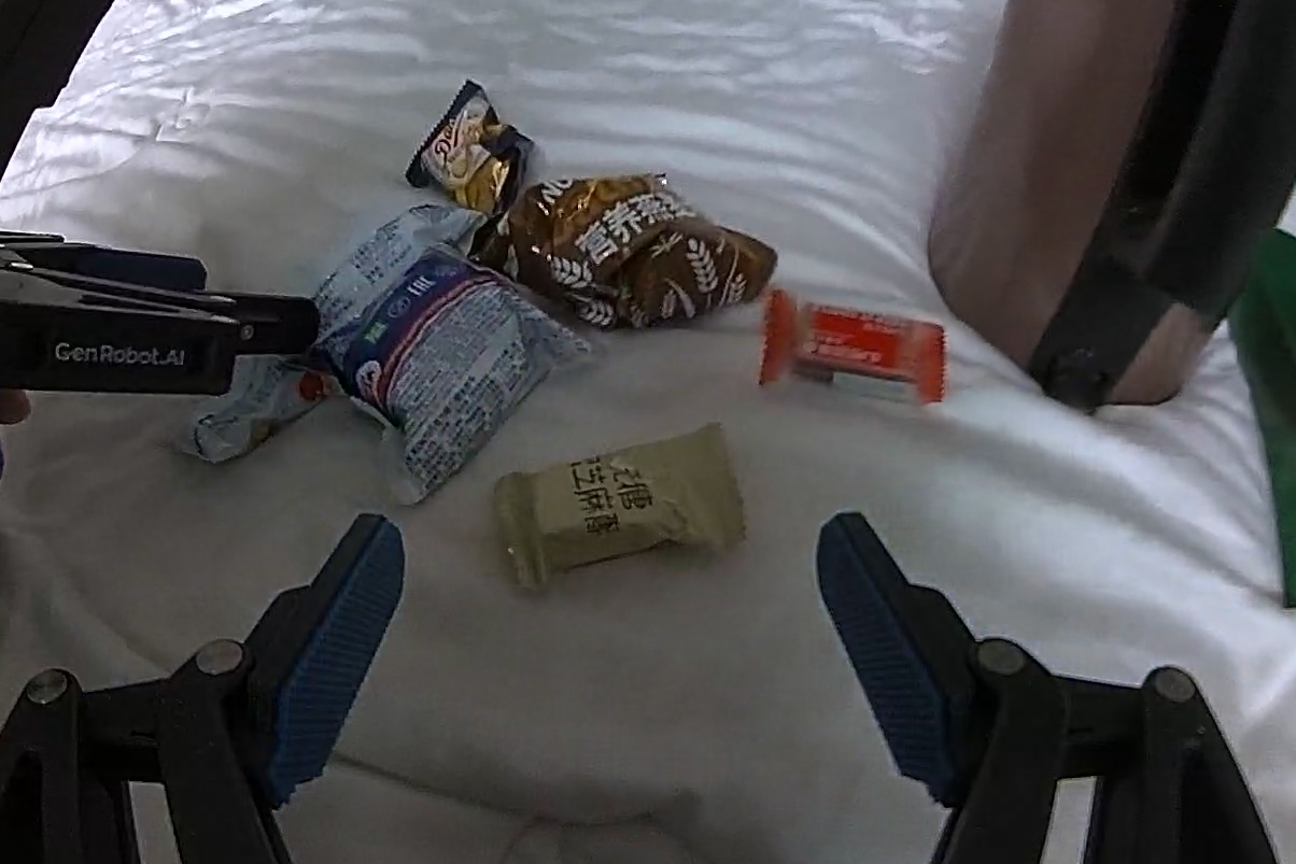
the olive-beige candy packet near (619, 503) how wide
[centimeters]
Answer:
about 2.8 centimeters
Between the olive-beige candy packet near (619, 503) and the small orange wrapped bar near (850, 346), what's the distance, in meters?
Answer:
about 0.091 meters
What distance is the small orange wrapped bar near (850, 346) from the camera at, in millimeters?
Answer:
about 198 millimeters
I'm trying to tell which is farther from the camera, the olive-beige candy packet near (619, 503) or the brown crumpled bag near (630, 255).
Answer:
the brown crumpled bag
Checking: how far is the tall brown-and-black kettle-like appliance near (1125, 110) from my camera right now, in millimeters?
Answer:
about 145 millimeters
